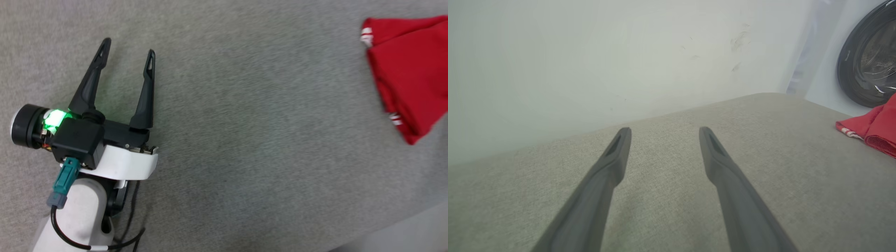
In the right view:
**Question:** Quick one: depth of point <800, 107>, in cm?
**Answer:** 39.2 centimetres.

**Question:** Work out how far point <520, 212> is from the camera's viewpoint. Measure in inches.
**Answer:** 5.6 inches.

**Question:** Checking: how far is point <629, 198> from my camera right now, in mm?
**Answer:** 159 millimetres.

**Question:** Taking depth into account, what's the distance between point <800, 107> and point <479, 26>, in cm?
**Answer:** 63.9 centimetres.

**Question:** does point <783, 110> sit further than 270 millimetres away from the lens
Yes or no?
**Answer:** Yes.

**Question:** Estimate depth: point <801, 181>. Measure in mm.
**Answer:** 185 millimetres.

